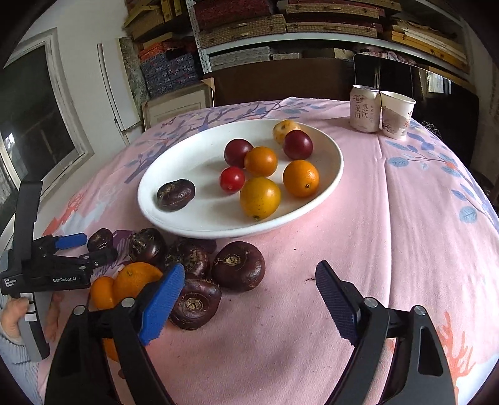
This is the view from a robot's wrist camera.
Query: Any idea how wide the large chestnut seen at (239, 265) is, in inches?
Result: 1.6 in
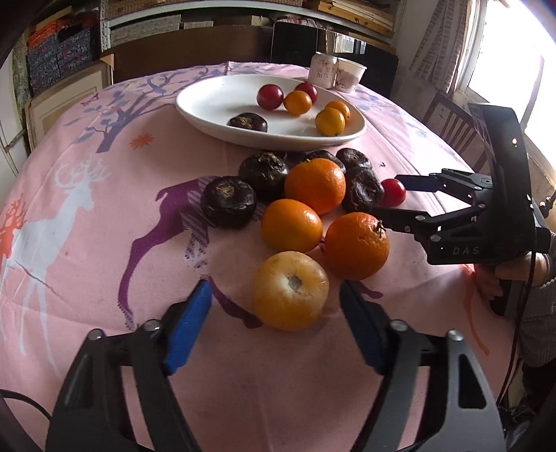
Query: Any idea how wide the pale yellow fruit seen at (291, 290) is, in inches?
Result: 1.5 in
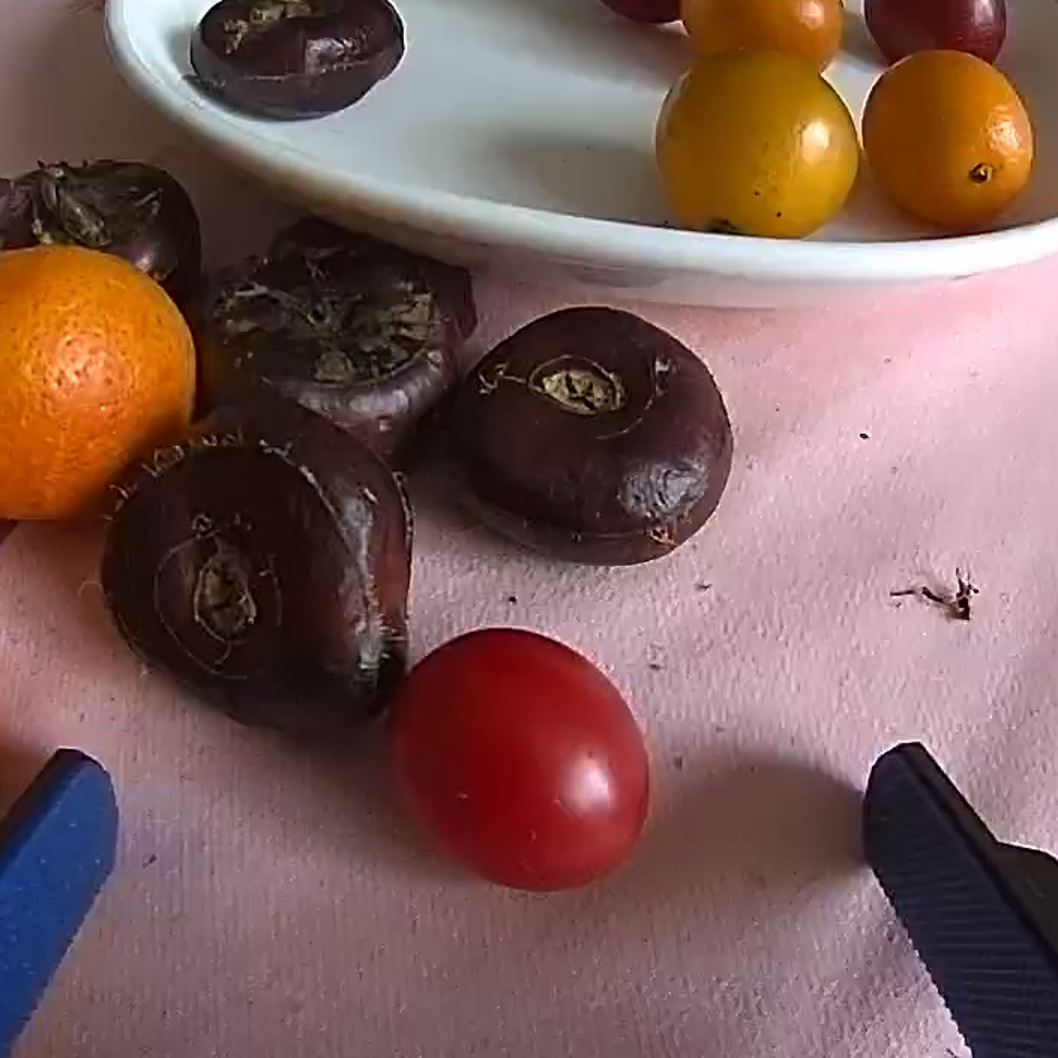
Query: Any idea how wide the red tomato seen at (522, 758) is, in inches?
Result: 1.1 in
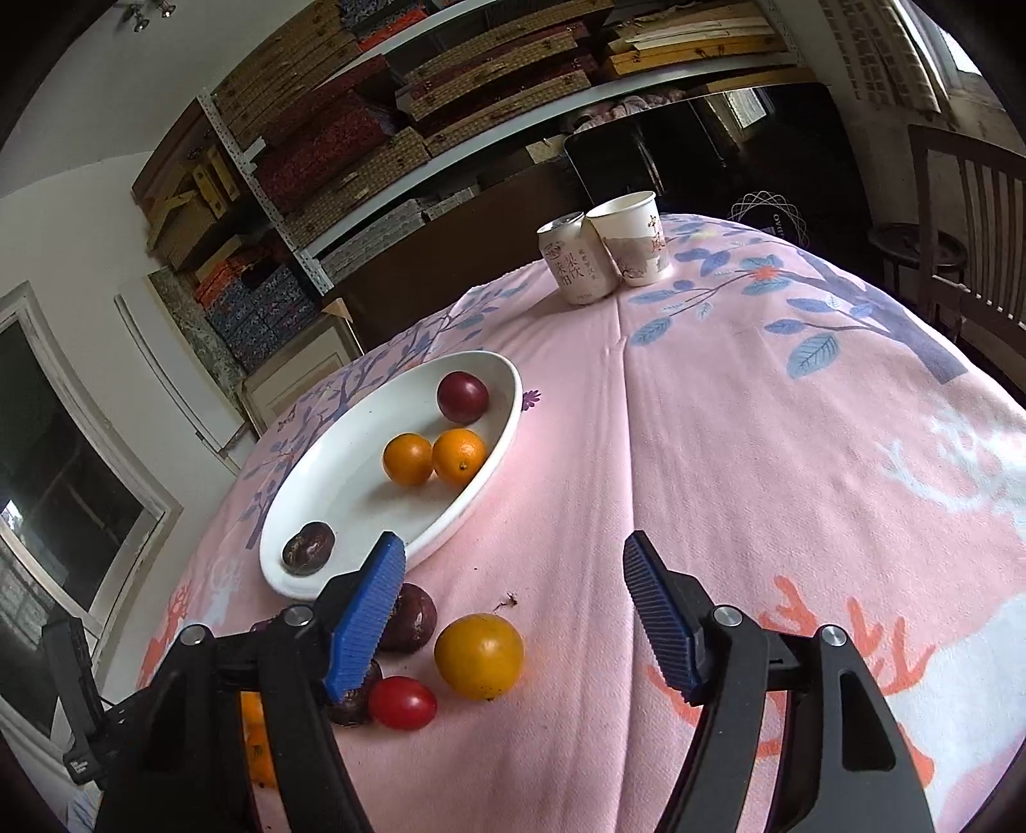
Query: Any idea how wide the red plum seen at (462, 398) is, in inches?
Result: 1.7 in
